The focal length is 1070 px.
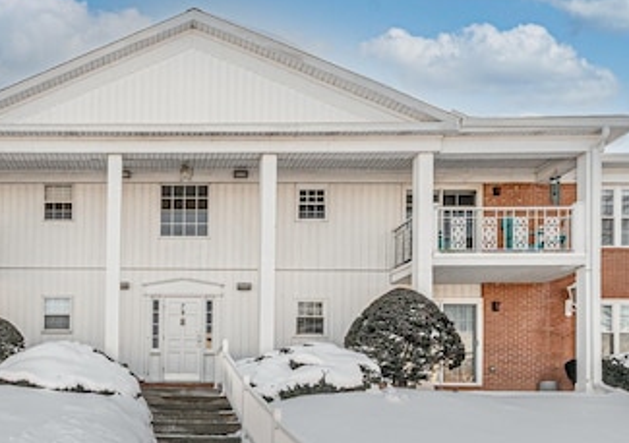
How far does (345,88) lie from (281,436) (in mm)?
10983

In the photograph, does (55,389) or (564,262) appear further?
(564,262)

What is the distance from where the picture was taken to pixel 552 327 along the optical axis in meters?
25.7

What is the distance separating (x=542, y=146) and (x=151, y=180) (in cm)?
877

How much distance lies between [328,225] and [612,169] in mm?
6781

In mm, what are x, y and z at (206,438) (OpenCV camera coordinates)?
(-1656, 3326, 16210)

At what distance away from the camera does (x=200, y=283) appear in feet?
80.3

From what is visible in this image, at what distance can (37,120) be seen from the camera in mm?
22120

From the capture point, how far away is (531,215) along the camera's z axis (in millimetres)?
25326

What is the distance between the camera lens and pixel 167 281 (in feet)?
80.4

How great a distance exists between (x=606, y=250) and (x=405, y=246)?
5.34m

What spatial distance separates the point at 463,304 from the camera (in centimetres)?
2562

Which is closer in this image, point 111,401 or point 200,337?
point 111,401

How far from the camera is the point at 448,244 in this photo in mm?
24146

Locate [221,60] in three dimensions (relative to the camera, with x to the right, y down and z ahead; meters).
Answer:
(-1.97, -3.40, 22.68)

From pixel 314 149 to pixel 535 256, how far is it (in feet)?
16.6

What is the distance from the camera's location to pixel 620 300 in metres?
26.2

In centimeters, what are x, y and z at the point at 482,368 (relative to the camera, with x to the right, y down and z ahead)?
(392, 345, 2536)

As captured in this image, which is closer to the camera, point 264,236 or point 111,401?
point 111,401

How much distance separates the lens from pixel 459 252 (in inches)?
905

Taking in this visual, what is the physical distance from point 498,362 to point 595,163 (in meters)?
5.31
